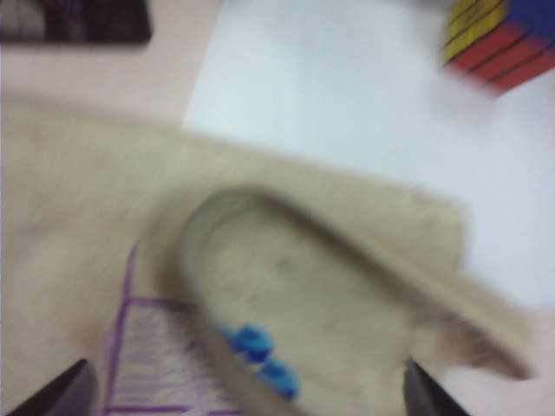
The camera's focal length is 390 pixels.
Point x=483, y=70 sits 27.9 cm from the camera.
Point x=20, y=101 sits 18.5 cm from the camera.
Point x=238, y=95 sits 22.8 cm from the camera.
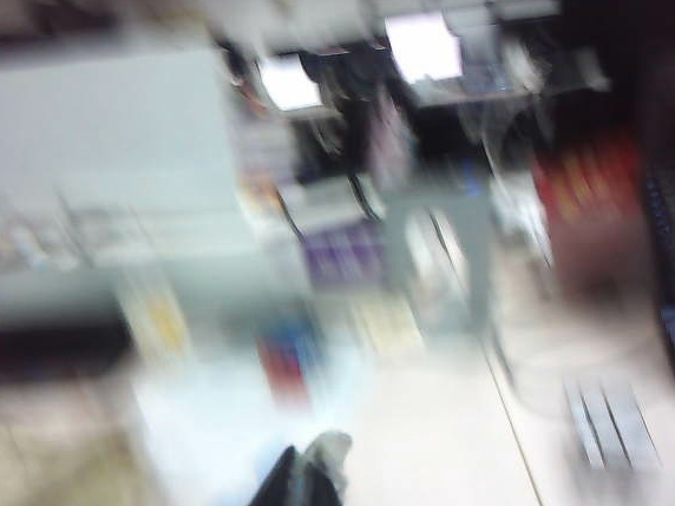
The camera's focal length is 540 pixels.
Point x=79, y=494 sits 49.0 cm from the camera.
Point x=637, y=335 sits 62.5 cm from the camera.
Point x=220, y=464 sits 52.3 cm from the camera.
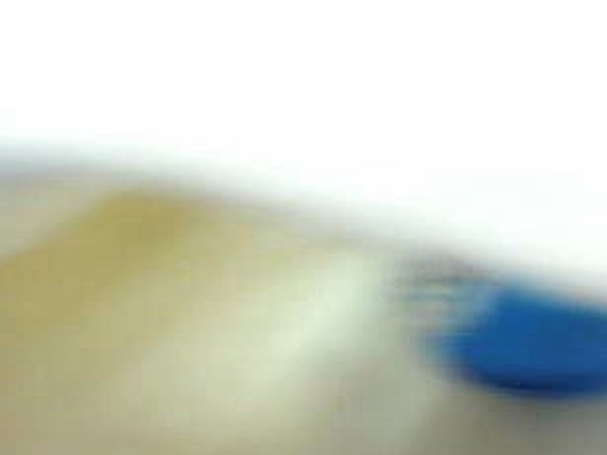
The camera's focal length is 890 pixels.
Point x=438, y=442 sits 20.2 cm from the camera.
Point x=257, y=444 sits 23.0 cm from the camera.
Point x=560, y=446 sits 18.7 cm from the camera.
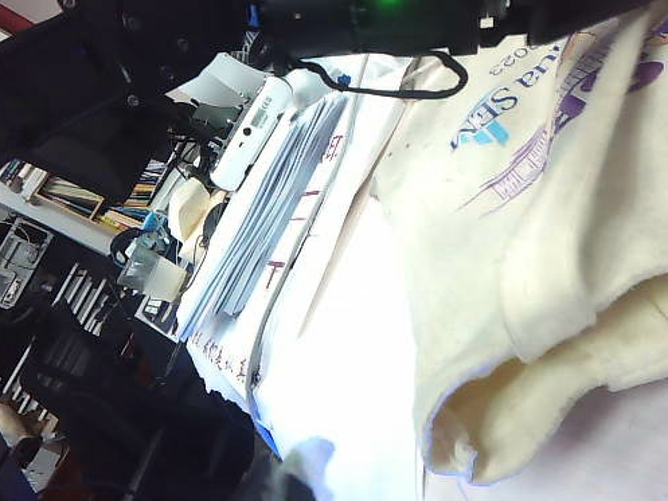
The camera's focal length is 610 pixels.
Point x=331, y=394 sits 48.4 cm from the camera.
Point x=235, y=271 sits 72.4 cm from the camera.
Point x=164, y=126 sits 114.9 cm from the camera.
